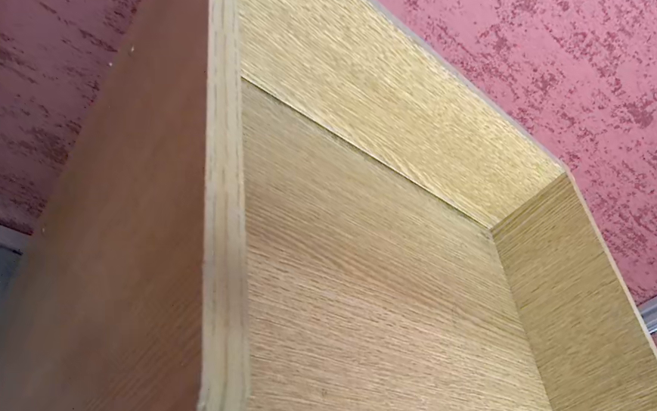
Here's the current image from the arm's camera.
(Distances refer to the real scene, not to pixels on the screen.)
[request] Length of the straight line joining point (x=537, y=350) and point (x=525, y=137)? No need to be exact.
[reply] 0.15 m
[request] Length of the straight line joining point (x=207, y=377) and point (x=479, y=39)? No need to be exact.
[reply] 0.40 m
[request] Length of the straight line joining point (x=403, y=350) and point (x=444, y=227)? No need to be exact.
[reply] 0.14 m
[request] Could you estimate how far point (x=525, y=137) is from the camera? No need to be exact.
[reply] 0.39 m
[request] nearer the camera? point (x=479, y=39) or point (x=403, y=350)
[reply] point (x=403, y=350)
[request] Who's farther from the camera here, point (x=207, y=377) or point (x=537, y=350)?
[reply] point (x=537, y=350)
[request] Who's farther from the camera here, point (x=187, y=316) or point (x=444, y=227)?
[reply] point (x=444, y=227)
